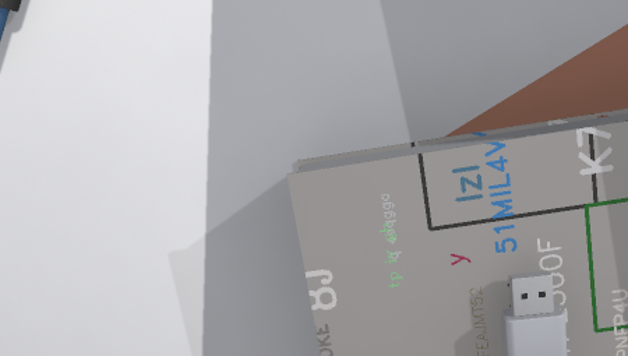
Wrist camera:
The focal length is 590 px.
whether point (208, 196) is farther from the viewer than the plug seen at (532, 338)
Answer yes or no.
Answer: Yes.
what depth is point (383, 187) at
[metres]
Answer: 0.177 m.
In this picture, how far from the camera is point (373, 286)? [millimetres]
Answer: 183 mm.
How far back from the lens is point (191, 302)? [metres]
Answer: 0.220 m.
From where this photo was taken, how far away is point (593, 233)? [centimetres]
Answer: 17.4 cm.
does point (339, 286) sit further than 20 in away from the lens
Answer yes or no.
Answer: No.
